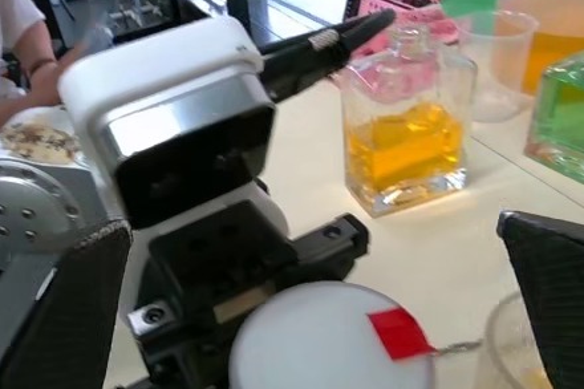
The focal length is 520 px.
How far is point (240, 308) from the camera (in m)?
0.14
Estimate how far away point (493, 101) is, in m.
0.52
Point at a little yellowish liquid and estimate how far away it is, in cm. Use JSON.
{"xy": [405, 150], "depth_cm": 40.7}
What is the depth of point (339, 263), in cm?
15.3
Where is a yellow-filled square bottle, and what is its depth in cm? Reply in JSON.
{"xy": [408, 92], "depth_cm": 38.9}
